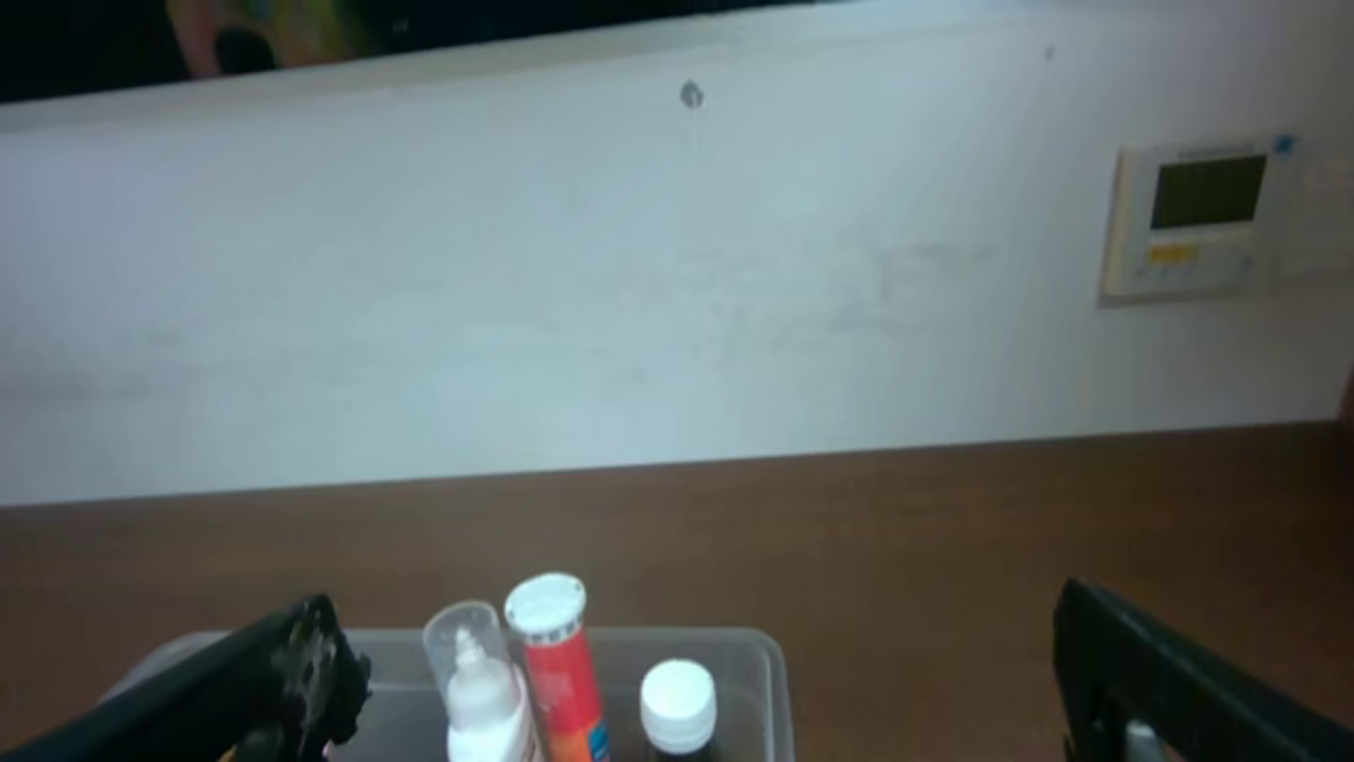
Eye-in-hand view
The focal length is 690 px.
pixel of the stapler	stapler not visible
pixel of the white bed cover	not in the image
small wall panel in view	yes
